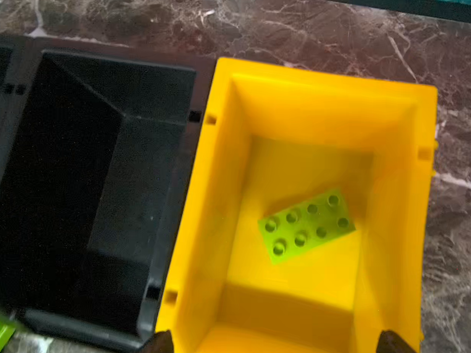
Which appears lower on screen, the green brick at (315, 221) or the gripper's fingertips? the gripper's fingertips
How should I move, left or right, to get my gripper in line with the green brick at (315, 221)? right
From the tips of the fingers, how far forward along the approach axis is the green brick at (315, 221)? approximately 0.091 meters
